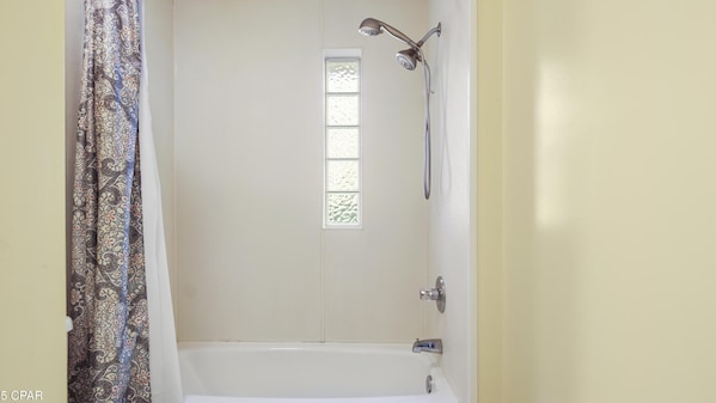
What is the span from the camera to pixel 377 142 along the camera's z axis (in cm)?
261

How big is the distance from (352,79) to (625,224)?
2.00m

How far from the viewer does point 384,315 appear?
2623mm

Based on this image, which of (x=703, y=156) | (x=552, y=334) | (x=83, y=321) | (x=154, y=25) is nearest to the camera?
(x=703, y=156)

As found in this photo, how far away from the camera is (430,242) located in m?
2.49

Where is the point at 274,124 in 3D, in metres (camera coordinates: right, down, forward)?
(-0.43, -0.39, 2.61)

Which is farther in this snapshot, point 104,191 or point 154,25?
point 154,25

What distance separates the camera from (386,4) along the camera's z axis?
2600 mm

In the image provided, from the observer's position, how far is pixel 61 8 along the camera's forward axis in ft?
2.71

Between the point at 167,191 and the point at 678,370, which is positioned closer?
the point at 678,370

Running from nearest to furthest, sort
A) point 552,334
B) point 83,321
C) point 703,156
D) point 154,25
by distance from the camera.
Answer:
point 703,156 → point 552,334 → point 83,321 → point 154,25

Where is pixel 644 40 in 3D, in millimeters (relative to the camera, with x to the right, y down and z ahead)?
(441, -248, 795)

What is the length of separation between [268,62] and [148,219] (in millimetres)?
1302

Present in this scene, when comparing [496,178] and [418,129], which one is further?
[418,129]

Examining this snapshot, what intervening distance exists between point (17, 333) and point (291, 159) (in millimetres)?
1952

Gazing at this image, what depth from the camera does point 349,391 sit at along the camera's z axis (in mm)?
2507

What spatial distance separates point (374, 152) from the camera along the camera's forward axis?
8.57 feet

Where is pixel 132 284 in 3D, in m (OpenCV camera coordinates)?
(-0.68, 0.25, 1.55)

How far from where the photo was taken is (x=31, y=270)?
74 cm

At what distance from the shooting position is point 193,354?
2.50 metres

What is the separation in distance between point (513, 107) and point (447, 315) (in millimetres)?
870

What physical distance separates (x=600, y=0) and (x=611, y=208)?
0.38 metres

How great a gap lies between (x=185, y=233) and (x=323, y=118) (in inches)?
36.0
